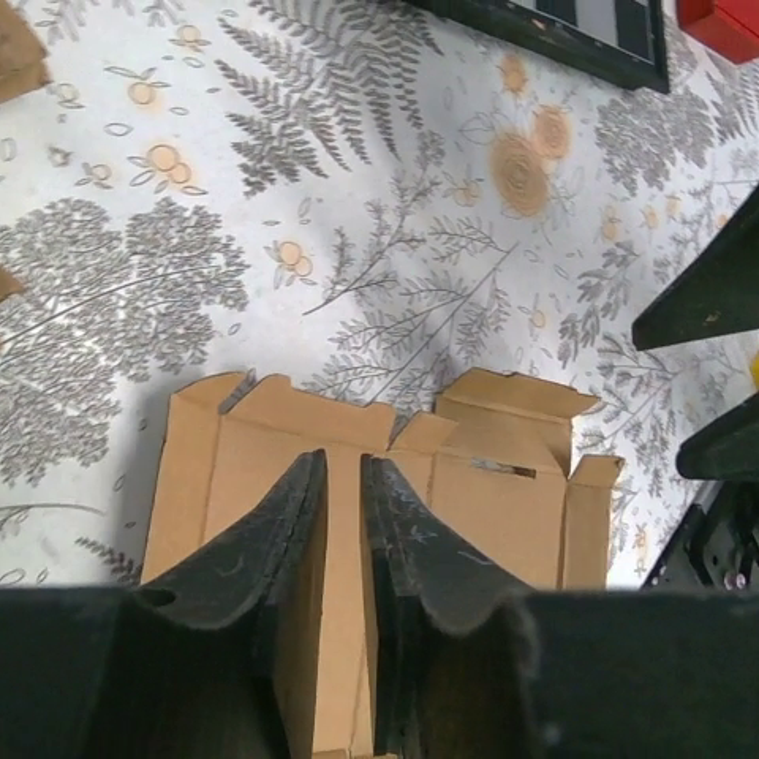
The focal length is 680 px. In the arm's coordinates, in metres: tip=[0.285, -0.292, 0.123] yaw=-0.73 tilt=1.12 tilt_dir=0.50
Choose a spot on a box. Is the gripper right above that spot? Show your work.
Box: at (478, 451)
Going straight down, the gripper lands at: (172, 476)
Offset right in the image ≈ 0.149 m
Offset up in the image ≈ 0.013 m
Image right, in the arm's axes = (cos(yaw), sin(yaw)) = (cos(-0.73), sin(-0.73)) = (0.745, -0.667)
Image up, in the arm's axes = (-sin(yaw), cos(yaw)) = (0.667, 0.745)
Move = offset right * image right + offset up * image up = 0.149 * (0.745, -0.667) + 0.013 * (0.667, 0.745) = (0.120, -0.090) m
Goal = tip + move = (0.285, -0.292) + (0.120, -0.090) = (0.405, -0.382) m
Length of the move = sqrt(0.120^2 + (-0.090)^2) = 0.150 m
Lined up (within 0.02 m)? 0.150 >= 0.02, so no
